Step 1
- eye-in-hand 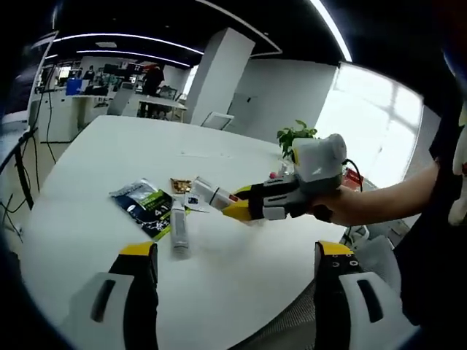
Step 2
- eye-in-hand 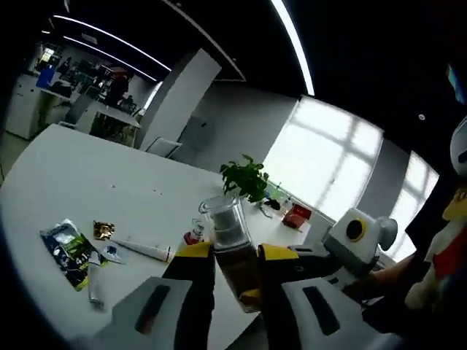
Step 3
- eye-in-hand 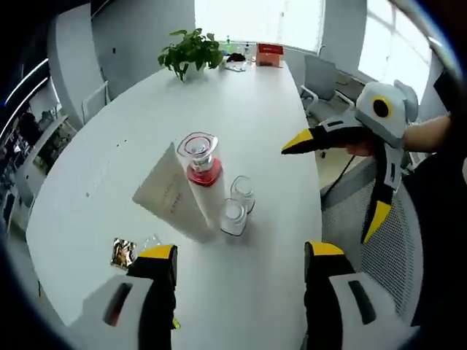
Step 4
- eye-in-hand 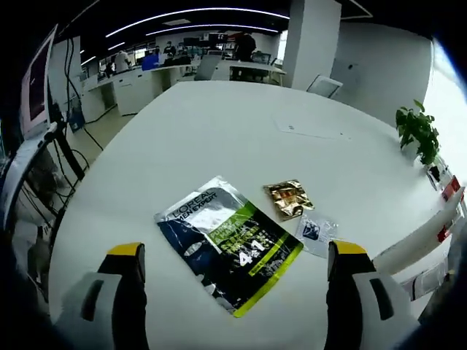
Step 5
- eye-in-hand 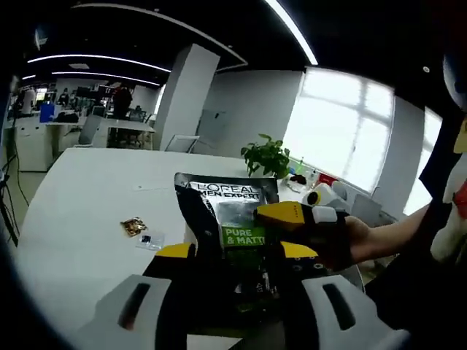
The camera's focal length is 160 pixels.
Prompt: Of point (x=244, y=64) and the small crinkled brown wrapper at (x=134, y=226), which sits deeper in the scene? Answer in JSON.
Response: {"answer": "point (x=244, y=64)"}

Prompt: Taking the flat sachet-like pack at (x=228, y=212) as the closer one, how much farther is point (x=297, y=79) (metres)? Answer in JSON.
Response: {"answer_m": 2.24}

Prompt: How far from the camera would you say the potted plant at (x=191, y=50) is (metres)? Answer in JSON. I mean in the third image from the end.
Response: {"answer_m": 0.58}

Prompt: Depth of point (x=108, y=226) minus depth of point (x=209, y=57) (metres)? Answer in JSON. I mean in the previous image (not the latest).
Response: {"answer_m": -1.38}

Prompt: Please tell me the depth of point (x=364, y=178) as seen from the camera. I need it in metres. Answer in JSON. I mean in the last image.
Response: {"answer_m": 1.76}

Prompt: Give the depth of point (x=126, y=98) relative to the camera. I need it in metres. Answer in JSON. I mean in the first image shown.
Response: {"answer_m": 1.41}

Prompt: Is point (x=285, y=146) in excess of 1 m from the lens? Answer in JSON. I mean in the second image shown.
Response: {"answer": true}

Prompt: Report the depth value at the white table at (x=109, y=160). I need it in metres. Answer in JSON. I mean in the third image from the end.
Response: {"answer_m": 0.37}

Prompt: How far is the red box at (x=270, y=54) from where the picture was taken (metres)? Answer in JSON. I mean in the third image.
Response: {"answer_m": 0.96}

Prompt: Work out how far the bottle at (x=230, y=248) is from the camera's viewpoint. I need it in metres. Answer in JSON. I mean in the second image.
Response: {"answer_m": 0.09}

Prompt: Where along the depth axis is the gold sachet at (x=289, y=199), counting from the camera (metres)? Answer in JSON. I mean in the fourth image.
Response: {"answer_m": 0.22}

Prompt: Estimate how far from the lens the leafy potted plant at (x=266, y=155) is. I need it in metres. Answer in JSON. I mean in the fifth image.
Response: {"answer_m": 1.04}

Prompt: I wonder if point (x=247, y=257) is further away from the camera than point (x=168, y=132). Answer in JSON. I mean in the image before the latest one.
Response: {"answer": false}

